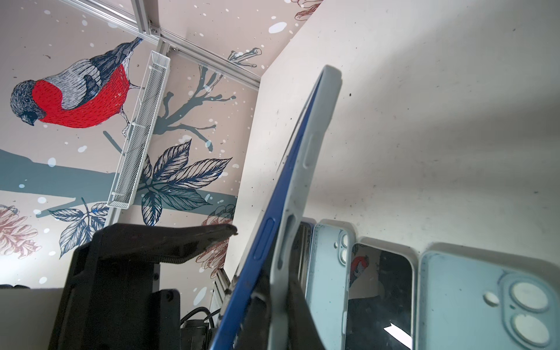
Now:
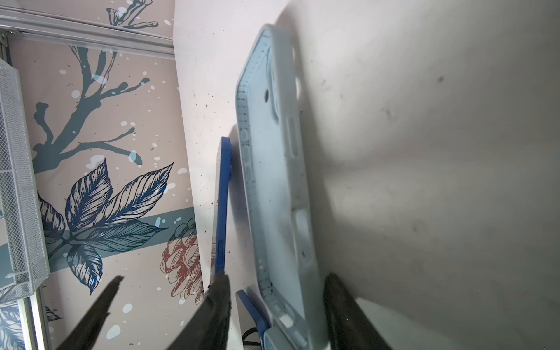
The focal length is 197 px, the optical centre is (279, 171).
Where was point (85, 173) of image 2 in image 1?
[176, 144]
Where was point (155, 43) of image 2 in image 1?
[248, 77]
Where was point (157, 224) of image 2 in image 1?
[206, 199]
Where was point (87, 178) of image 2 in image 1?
[176, 147]
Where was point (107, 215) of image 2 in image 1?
[177, 178]
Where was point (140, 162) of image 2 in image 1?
[211, 149]
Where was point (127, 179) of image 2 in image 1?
[199, 158]
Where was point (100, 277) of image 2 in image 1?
[156, 222]
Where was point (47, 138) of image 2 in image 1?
[164, 114]
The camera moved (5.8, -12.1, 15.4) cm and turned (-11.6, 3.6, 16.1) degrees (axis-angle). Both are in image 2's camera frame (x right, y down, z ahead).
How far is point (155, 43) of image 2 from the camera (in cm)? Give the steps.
Match in image 1: (248, 77)
Lens distortion: small, but non-square pixels can throw off triangulation
Depth by eye ≈ 56.0 cm
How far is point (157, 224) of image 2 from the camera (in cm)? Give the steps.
Match in image 1: (206, 199)
Lens distortion: small
Corrected for the turn = (206, 199) rotated by (11.6, -3.6, -16.1) degrees = (198, 181)
Parallax in y = 181 − 224 = -43 px
Pixels from centre = 181 − 171 = 10 px
Depth = (focal length × move down − pixels from centre × move ahead) ÷ parallax = (197 × (-12.1) − 10 × 15.4) ÷ (-43) = (-2383.7 − 154) ÷ (-43) = -2537.7 ÷ (-43) = 59.0 cm
